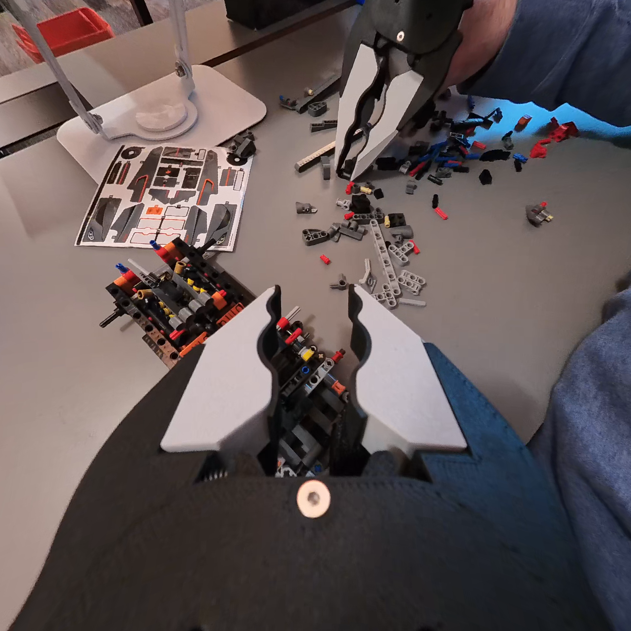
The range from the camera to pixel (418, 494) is 50 millimeters.
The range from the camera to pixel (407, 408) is 70 millimeters.
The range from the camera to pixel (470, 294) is 245 millimeters.
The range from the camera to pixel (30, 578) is 167 millimeters.
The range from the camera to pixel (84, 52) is 405 millimeters.
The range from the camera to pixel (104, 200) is 284 millimeters.
